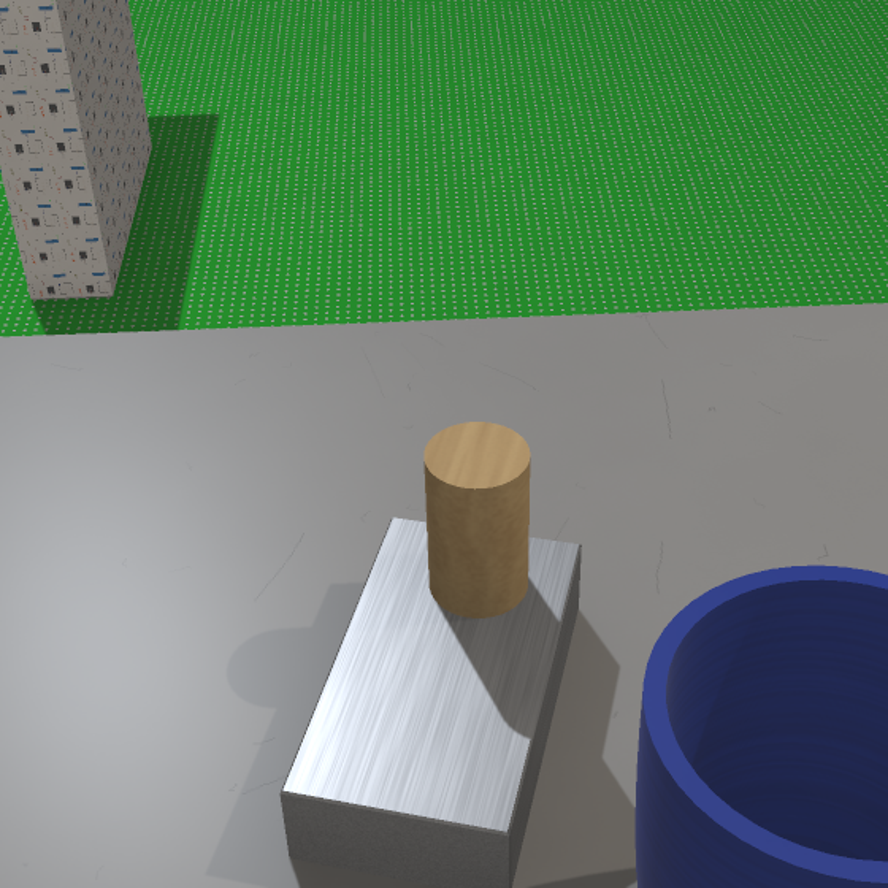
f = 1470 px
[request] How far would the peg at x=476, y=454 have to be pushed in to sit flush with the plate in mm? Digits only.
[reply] 37
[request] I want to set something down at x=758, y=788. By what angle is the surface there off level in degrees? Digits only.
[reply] 82
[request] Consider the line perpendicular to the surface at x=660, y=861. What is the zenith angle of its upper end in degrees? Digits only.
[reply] 88
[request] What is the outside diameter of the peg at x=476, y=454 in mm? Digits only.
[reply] 22
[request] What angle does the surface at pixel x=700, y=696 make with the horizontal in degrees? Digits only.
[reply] 89
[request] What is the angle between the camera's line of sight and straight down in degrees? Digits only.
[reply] 51
